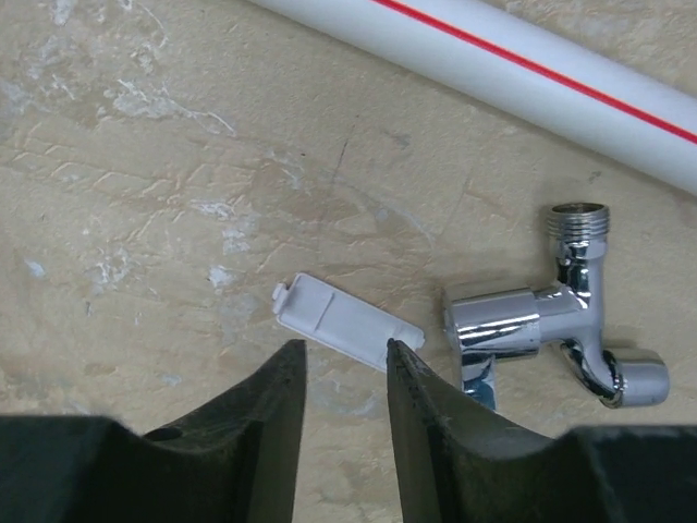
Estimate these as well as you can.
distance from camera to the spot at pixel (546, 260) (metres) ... 0.178
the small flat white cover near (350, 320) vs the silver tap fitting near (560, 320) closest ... silver tap fitting
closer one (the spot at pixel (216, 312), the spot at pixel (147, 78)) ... spot at pixel (147, 78)
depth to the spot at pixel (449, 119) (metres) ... 0.165
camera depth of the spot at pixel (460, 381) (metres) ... 0.167
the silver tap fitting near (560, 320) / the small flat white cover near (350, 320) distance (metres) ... 0.077
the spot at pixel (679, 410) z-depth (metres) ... 0.194
